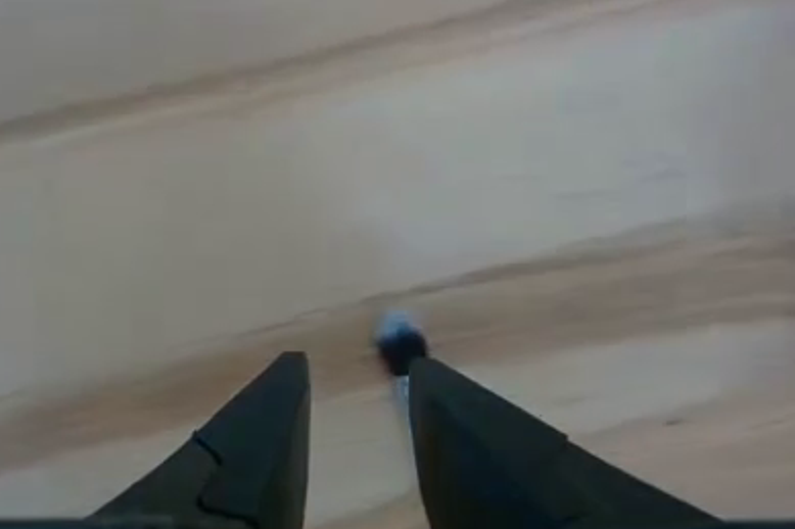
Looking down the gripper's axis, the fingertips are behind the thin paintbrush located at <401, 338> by 3.9 centimetres.
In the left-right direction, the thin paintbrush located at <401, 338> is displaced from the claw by 1.3 centimetres to the right.
